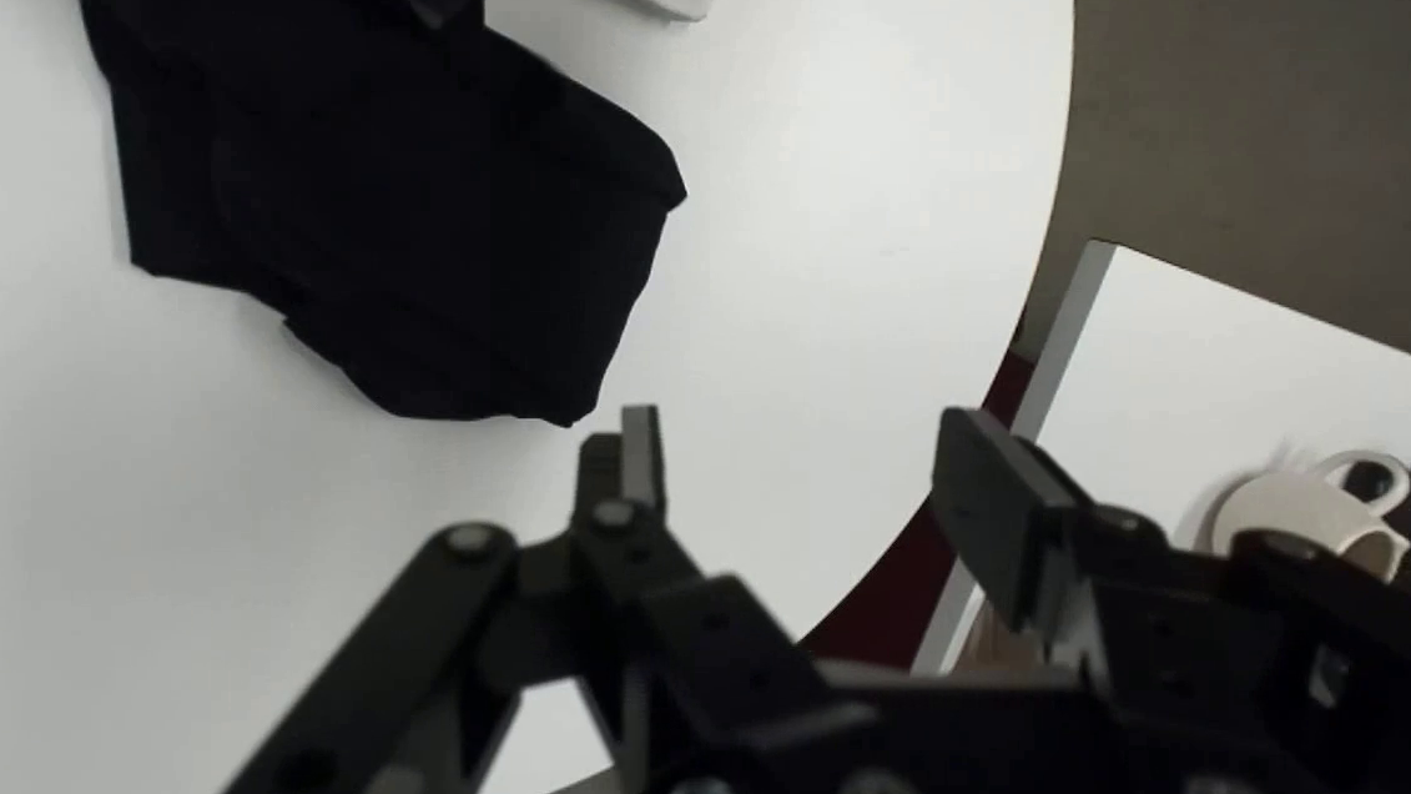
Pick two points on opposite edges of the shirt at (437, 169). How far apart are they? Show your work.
Real size ~ 28.6 cm
Edge pixels: (120, 169), (678, 169)
Size in pixels = 678 - 120 = 558 px
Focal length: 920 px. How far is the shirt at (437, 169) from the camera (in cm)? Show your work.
Depth = focal length * real size / size in pixels = 920 * 28.6 / 558 = 47.2 cm
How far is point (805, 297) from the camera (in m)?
0.591
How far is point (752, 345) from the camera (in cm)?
58.9
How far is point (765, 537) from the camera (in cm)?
63.8
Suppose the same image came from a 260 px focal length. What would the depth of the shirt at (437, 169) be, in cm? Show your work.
Depth = focal length * real size / size in pixels = 260 * 28.6 / 558 = 13.3 cm
